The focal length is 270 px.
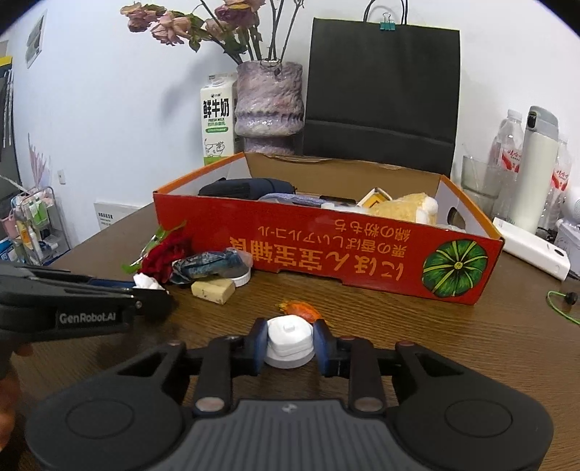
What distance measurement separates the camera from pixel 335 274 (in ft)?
0.76

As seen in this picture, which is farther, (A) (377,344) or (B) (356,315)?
(B) (356,315)

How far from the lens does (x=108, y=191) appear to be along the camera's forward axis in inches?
34.75

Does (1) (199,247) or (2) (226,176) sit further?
(2) (226,176)

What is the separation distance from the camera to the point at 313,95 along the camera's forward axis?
1.273ft

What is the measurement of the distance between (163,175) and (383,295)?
0.76 meters

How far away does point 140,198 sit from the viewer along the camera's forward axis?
0.83m

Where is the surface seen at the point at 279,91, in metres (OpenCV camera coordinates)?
(-0.019, -0.296, 0.403)

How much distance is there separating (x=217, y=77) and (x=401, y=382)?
595 millimetres

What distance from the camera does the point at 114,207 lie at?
901mm

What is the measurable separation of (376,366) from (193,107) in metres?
0.73

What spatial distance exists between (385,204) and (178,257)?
18.8 cm

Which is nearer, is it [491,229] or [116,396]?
[116,396]

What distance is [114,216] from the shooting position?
928 millimetres

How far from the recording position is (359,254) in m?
0.21

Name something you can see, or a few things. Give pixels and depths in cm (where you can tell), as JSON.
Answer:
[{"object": "white thermos", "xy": [536, 166]}, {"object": "white power strip", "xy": [533, 253]}, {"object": "open red cardboard box", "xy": [326, 250], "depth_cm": 21.9}, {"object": "round white lid", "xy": [289, 338], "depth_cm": 13.5}, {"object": "orange scrap", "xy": [299, 308], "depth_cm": 19.2}]

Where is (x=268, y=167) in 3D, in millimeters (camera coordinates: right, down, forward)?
(-37, -155, 427)

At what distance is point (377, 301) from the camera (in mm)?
219
